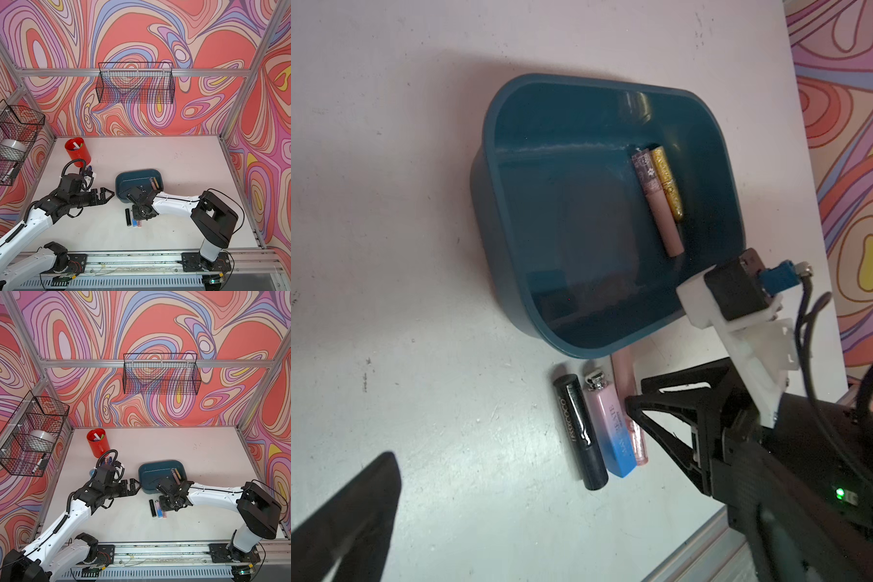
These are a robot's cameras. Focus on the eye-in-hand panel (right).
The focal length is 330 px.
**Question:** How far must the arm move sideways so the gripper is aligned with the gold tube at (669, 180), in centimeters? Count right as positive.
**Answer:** 11.5

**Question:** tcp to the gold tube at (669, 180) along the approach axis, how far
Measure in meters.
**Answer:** 0.275

